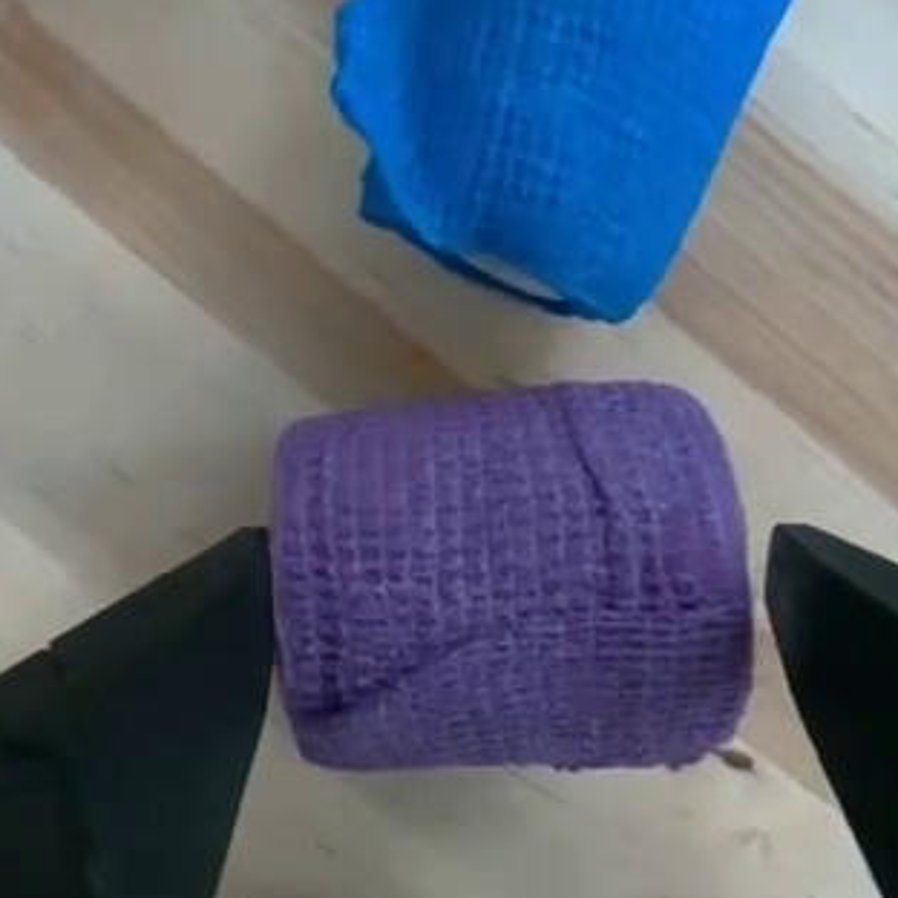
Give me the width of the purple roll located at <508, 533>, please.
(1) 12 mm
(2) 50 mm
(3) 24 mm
2
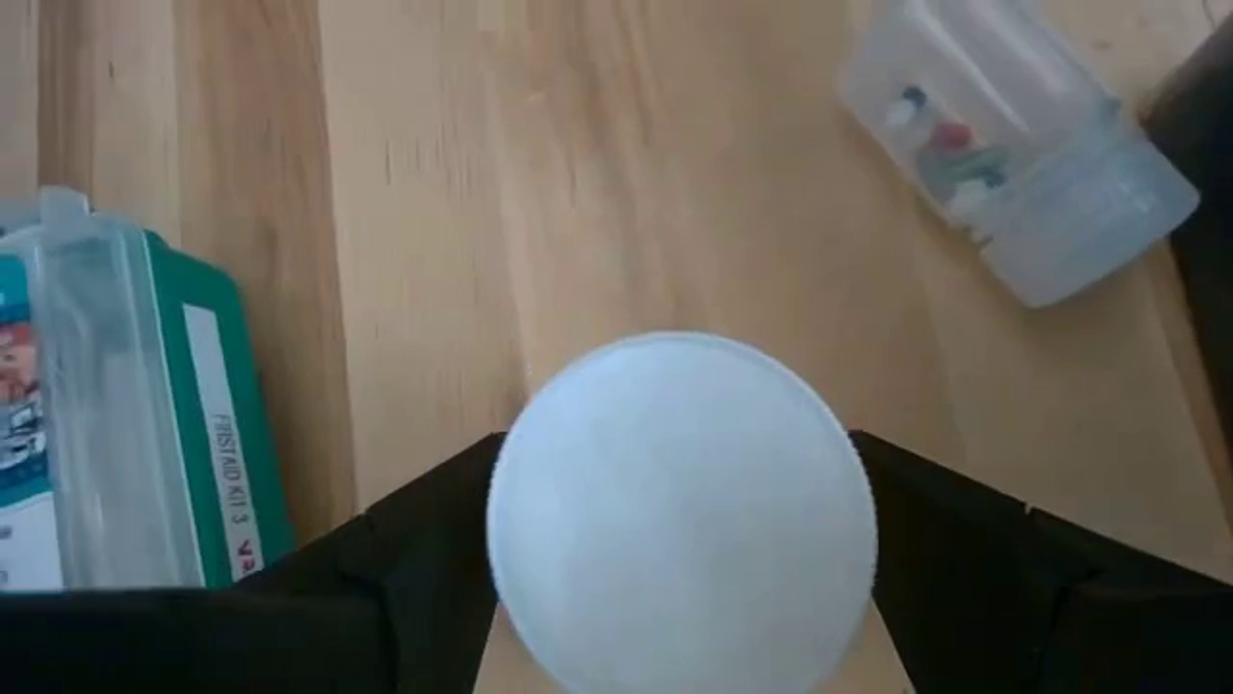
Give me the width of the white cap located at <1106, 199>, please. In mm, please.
22 mm.
